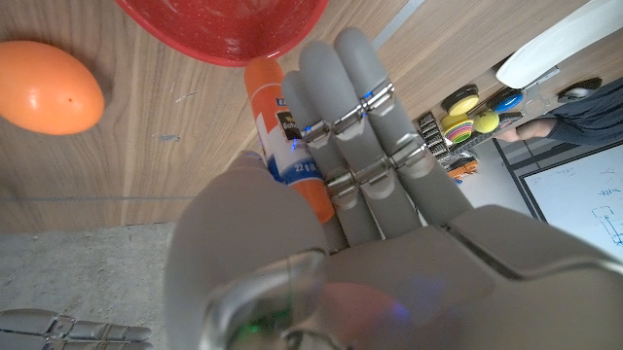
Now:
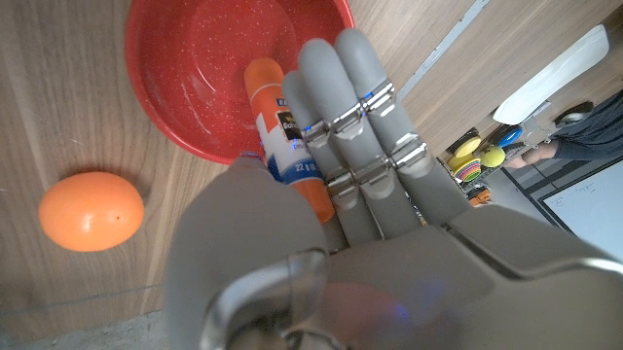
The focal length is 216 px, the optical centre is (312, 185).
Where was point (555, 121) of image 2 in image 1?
[558, 94]
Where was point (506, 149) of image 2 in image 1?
[502, 117]
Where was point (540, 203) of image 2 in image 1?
[521, 181]
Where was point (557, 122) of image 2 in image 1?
[560, 95]
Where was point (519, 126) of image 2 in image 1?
[521, 92]
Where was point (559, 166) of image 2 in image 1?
[549, 147]
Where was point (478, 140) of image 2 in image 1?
[475, 99]
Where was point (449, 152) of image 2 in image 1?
[444, 108]
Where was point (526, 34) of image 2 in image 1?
out of view
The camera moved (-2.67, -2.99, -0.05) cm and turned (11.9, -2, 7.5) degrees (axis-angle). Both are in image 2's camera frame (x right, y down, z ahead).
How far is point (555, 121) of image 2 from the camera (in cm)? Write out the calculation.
Same point in image 1: (558, 94)
Lens distortion: small, but non-square pixels can throw off triangulation
Depth ~ 76.2 cm
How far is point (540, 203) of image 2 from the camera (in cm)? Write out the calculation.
Same point in image 1: (521, 181)
Lens distortion: small
Corrected for the turn = (521, 181) rotated by (-11.9, 2, -7.5) degrees = (538, 198)
Parallax in y = 198 - 203 = -5 px, too small to triangulate
Depth ~ 141.7 cm
